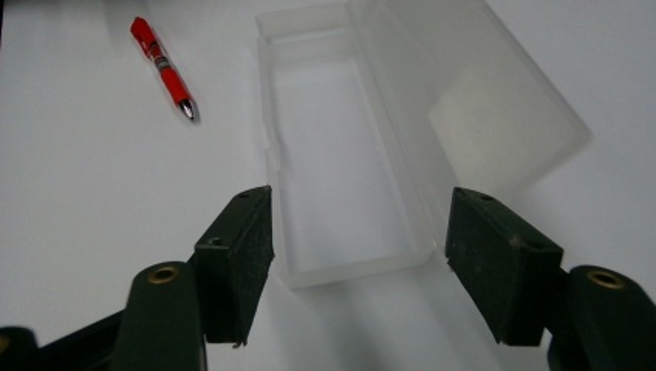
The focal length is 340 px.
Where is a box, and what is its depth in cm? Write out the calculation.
Location: (413, 105)
Opposite edges: (267, 151), (569, 108)
Apparent size = sqrt((569 - 267)**2 + (151 - 108)**2) = 305 px
Actual size ~ 18.8 cm
Depth = focal length * actual size / apparent size = 340 * 18.8 / 305 = 21.0 cm
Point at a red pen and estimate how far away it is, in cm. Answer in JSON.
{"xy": [143, 31], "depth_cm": 27.3}
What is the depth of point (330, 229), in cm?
17.3
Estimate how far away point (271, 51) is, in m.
0.260
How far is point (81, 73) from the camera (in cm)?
26.6
